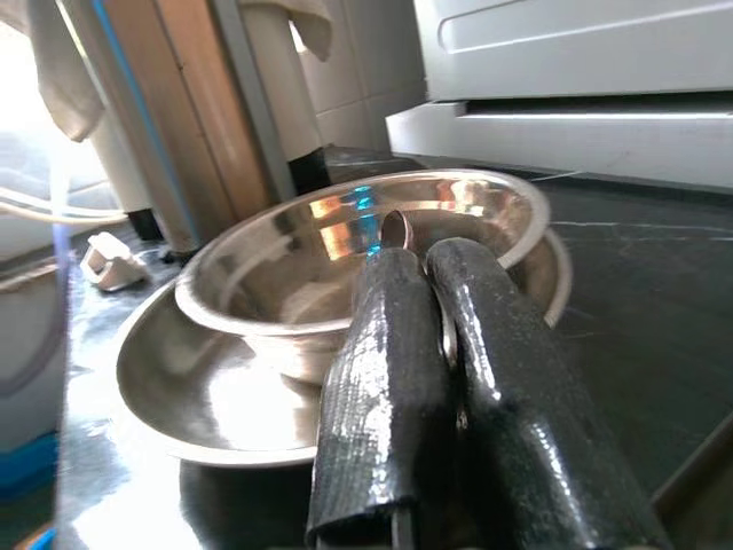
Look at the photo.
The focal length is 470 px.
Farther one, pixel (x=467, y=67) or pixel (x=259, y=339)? pixel (x=467, y=67)
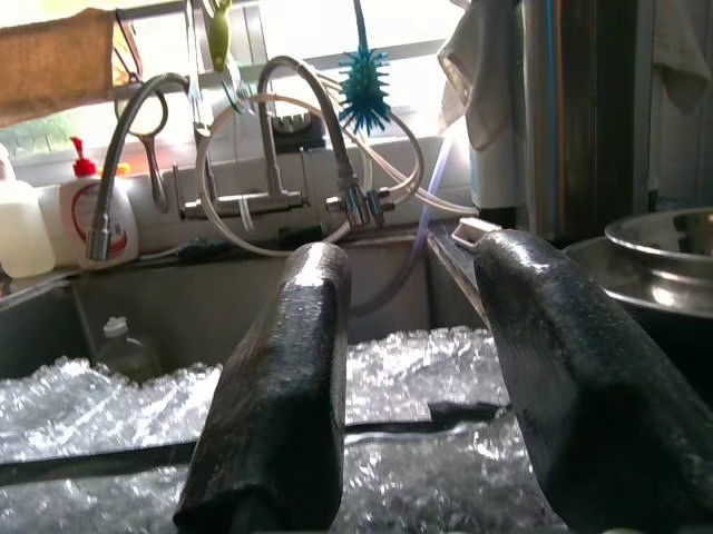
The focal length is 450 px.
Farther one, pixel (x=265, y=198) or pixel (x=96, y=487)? pixel (x=265, y=198)
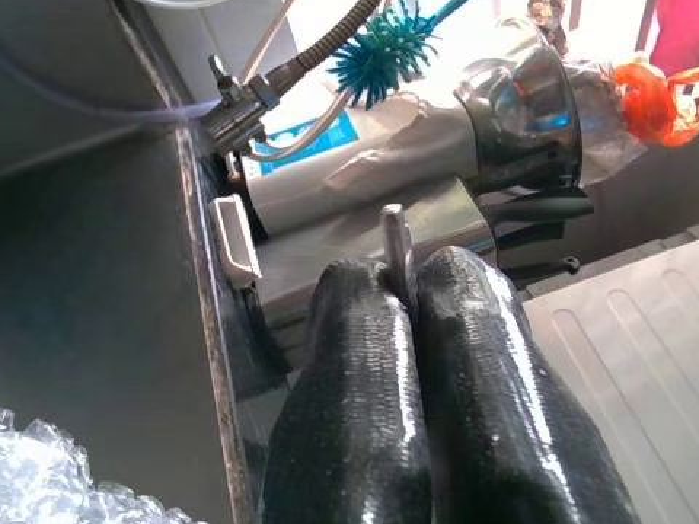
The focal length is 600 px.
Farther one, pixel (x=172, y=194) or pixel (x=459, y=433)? pixel (x=172, y=194)
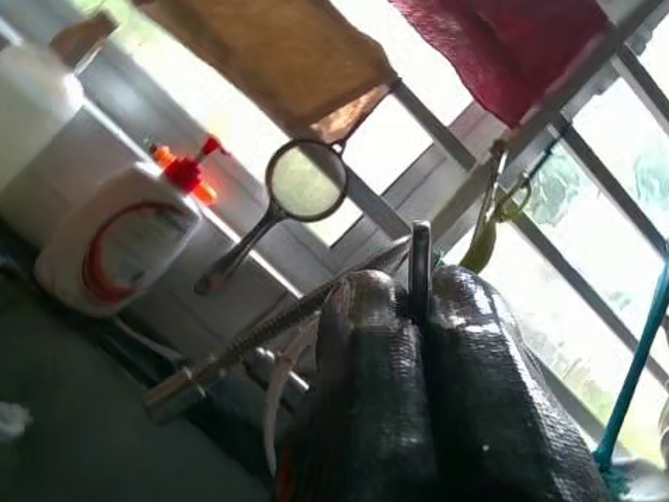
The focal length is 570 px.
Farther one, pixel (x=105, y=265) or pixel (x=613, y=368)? pixel (x=613, y=368)
